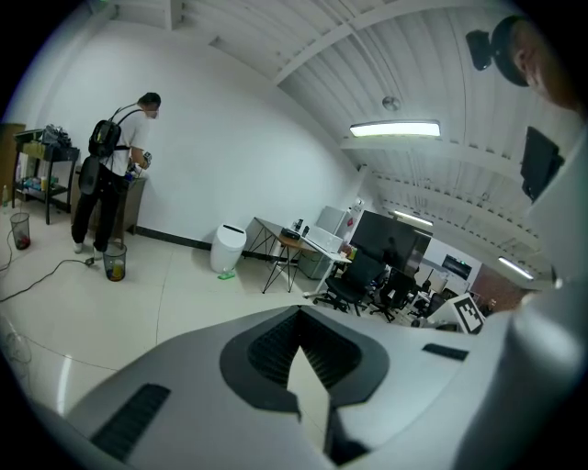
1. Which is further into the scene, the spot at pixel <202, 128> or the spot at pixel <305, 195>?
The spot at pixel <305, 195>
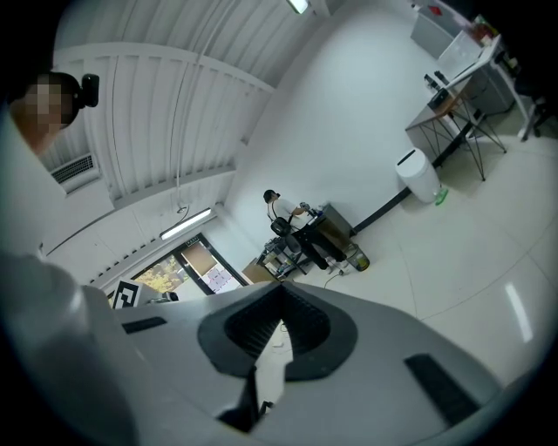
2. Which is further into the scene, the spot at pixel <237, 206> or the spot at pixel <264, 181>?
The spot at pixel <237, 206>
